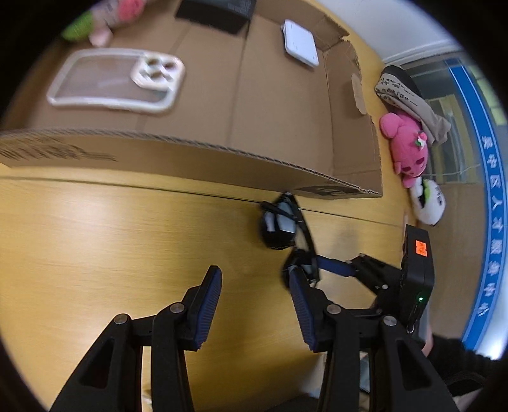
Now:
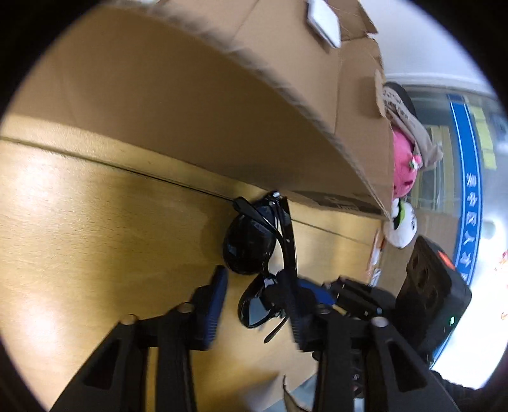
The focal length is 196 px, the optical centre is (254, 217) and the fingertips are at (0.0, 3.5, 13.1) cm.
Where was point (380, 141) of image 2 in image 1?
[366, 136]
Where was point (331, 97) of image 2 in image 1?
[323, 109]
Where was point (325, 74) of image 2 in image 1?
[314, 91]
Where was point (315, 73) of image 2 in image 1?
[304, 95]
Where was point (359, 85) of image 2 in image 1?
[343, 91]
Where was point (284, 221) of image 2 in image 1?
[299, 213]
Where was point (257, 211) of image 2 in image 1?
[278, 209]
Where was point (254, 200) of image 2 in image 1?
[275, 200]
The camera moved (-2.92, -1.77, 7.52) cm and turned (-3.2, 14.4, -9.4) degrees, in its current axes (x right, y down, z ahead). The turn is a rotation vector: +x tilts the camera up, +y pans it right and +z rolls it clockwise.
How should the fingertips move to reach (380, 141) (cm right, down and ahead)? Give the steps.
In image 1: (366, 136)
Lens distortion: noticeable, but triangulation still works here
Without the rotation = (366, 136) rotated by (3.2, -14.4, 9.4) degrees = (321, 147)
Parallax in x = 321 - 380 = -59 px
Pixels from centre = 321 - 254 = 67 px
Depth = (focal length * move right - pixels from centre * move ahead) / parallax = (196 * (-2.92) - 67 * 7.52) / (-59) = (-572.32 - 503.84) / (-59) = -1076.16 / (-59) = 18.2 cm
Right of the camera ≈ 14.8 cm
Down from the camera ≈ -8.9 cm
Offset = (right, down, depth) - fingertips = (14.8, -8.9, 18.2) - (0.0, 3.5, 13.1) = (14.8, -12.4, 5.1) cm
Would the fingertips close on that exact spot? no
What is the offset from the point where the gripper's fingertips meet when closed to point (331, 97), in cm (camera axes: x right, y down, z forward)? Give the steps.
In image 1: (323, 109)
Lens distortion: noticeable, but triangulation still works here
Without the rotation = (323, 109) rotated by (3.2, -14.4, 9.4) degrees = (289, 110)
Parallax in x = 289 - 331 = -42 px
Pixels from centre = 289 - 254 = 35 px
Depth = (focal length * move right - pixels from centre * move ahead) / parallax = (196 * (-2.92) - 35 * 7.52) / (-42) = (-572.32 - 263.2) / (-42) = -835.52 / (-42) = 19.9 cm
Right of the camera ≈ 9.7 cm
Down from the camera ≈ -15.2 cm
Offset = (right, down, depth) - fingertips = (9.7, -15.2, 19.9) - (0.0, 3.5, 13.1) = (9.7, -18.7, 6.8) cm
Would the fingertips close on that exact spot? no
